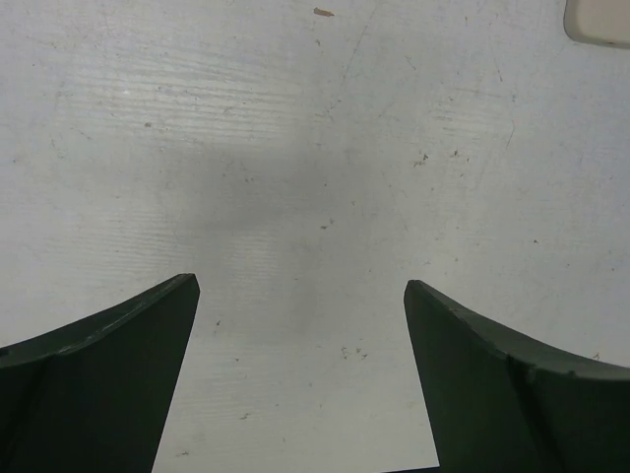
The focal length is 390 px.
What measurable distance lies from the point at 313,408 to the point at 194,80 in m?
0.245

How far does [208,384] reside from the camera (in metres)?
0.275

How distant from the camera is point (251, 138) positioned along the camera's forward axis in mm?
240

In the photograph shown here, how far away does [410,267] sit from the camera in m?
0.287

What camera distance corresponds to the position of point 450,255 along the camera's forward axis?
292 mm

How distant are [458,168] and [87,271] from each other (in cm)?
25.7

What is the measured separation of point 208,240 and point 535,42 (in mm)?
261

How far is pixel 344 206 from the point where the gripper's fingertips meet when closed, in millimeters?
124

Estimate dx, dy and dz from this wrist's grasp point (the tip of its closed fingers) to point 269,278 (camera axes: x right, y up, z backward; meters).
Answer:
(-0.025, -0.008, -0.115)

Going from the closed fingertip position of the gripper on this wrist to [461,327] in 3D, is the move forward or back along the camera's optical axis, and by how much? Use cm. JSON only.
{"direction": "back", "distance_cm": 5.4}

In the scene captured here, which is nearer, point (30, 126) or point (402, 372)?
point (30, 126)

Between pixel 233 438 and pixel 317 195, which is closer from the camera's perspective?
pixel 317 195

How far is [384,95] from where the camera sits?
9.88 inches

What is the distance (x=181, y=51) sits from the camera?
0.720 feet

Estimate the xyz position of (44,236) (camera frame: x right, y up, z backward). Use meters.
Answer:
(-0.159, 0.003, -0.228)

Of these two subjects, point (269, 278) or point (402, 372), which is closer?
point (269, 278)

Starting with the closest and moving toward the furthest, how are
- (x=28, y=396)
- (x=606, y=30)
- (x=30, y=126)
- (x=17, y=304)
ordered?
(x=28, y=396) < (x=30, y=126) < (x=17, y=304) < (x=606, y=30)

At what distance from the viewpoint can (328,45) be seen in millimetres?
236

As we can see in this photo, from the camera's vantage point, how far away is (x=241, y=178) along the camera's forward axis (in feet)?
0.801

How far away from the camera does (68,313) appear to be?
24.2 centimetres

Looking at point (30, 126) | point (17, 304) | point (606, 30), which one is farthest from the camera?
point (606, 30)

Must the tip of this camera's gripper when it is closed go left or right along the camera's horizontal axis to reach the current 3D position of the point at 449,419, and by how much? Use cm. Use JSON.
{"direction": "right", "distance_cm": 4.1}

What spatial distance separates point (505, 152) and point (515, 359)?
246 millimetres

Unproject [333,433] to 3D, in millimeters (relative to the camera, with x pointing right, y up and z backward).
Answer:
(16, -154, -309)

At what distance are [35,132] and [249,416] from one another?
232 millimetres

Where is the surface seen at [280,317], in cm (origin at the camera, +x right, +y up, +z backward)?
(-2.3, -5.4, -27.4)

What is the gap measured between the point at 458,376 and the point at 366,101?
0.648ft
